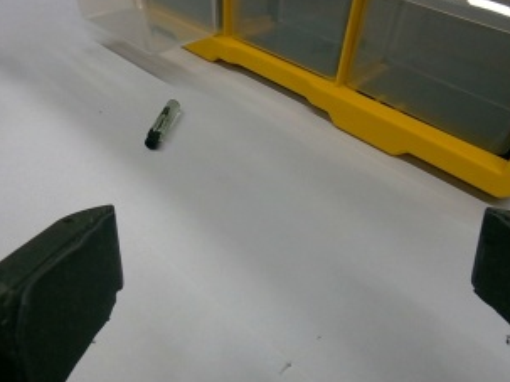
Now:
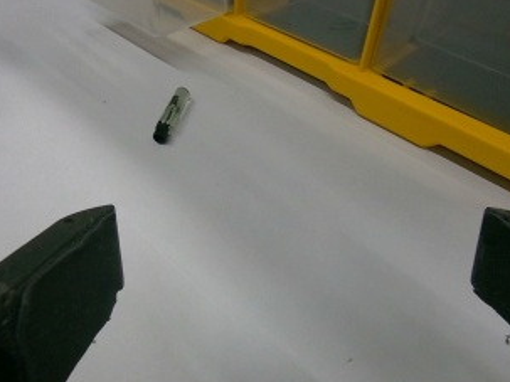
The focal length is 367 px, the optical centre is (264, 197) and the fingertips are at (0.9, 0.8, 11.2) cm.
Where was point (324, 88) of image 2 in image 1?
[304, 102]
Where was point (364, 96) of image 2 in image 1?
[340, 110]
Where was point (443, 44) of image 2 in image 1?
[412, 65]
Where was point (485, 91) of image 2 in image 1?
[446, 105]
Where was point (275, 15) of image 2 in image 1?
[260, 37]
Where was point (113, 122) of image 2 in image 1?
[108, 130]
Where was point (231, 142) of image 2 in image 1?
[217, 149]
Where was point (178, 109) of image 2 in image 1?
[168, 119]
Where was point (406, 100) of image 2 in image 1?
[378, 112]
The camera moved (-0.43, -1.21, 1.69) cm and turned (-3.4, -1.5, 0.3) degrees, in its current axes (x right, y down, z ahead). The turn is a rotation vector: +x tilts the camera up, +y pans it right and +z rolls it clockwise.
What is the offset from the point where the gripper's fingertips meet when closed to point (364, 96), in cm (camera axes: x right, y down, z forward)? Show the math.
Same point in image 1: (340, 110)
Lens distortion: small
Without the rotation = (340, 110) rotated by (3.4, 1.5, -0.3) degrees = (351, 86)
Parallax in x = 351 − 364 = -13 px
Pixels from centre = 351 − 264 = 87 px
Depth = (focal length × move right − pixels from centre × move ahead) / parallax = (367 × (-0.43) − 87 × 1.69) / (-13) = (-157.81 − 147.03) / (-13) = -304.84 / (-13) = 23.4 cm
Right of the camera = (x − centre x) × depth / focal length = (364 − 264) × 23.4 / 367 = 6.4 cm
Down from the camera = (y − centre y) × depth / focal length = (96 − 197) × 23.4 / 367 = -6.4 cm
From the fingertips = (right, down, depth) − fingertips = (6.4, -6.4, 23.4) − (0.9, 0.8, 11.2) = (5.5, -7.2, 12.2) cm
Between the fingers? no
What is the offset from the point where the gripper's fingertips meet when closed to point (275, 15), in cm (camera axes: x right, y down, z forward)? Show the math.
Same point in image 1: (260, 37)
Lens distortion: small
Without the rotation = (260, 37) rotated by (3.4, 1.5, -0.3) degrees = (269, 10)
Parallax in x = 269 − 275 = -6 px, too small to triangulate
Depth ≈ 27.1 cm
Right of the camera = (x − centre x) × depth / focal length = (275 − 264) × 27.1 / 367 = 0.8 cm
Down from the camera = (y − centre y) × depth / focal length = (15 − 197) × 27.1 / 367 = -13.4 cm
From the fingertips = (right, down, depth) − fingertips = (0.8, -13.4, 27.1) − (0.9, 0.8, 11.2) = (-0.1, -14.2, 15.9) cm
Between the fingers? no
